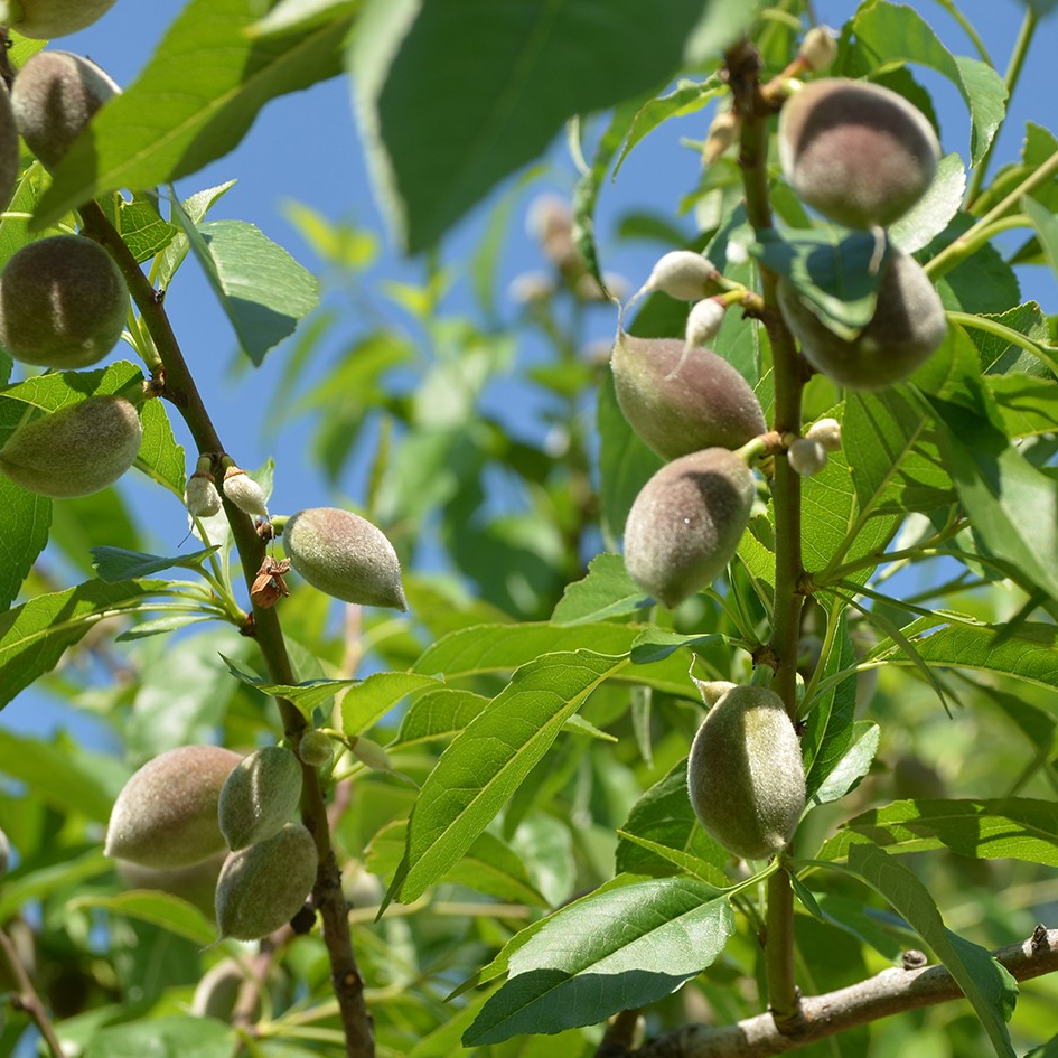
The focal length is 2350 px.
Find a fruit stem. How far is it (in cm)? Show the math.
Position in the image: (786, 494)
Edge pixels: (748, 41), (793, 1028)
Size in pixels = √((793 − 748)² + (1028 − 41)²) = 988 px
Actual size ≈ 15.6 cm
Depth = focal length × actual size / size in pixels = 2350 × 15.6 / 988 = 37.1 cm
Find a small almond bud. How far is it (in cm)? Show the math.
Position in the image: (73, 449)
Edge pixels: (3, 473), (141, 425)
Size in pixels = √((141 − 3)² + (473 − 425)²) = 146 px
Actual size ≈ 2.4 cm
Depth = focal length × actual size / size in pixels = 2350 × 2.4 / 146 = 38.6 cm
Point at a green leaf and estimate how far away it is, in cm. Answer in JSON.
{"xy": [1004, 836], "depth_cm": 42.2}
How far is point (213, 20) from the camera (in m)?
0.325
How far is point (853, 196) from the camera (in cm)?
32.4
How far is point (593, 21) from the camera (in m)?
0.282
